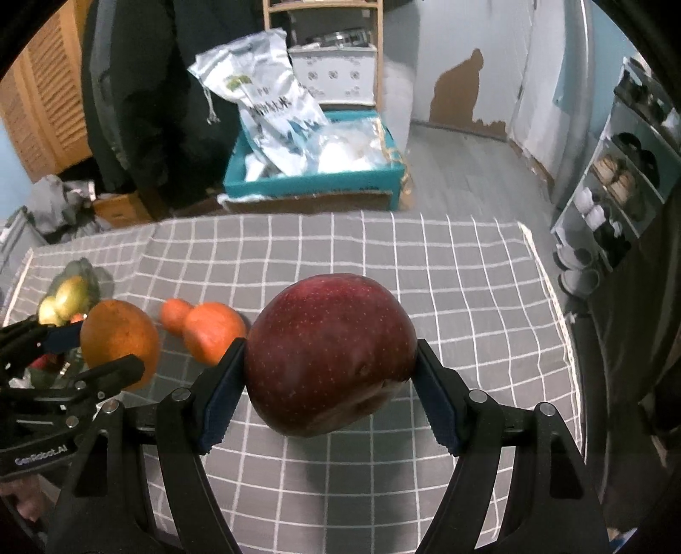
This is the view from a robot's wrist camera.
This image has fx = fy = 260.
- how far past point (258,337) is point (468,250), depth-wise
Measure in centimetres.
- Estimated 22.1 cm.
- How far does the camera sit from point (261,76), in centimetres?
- Looks like 42.9 cm.
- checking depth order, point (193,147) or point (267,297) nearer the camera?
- Point (267,297) is nearer.
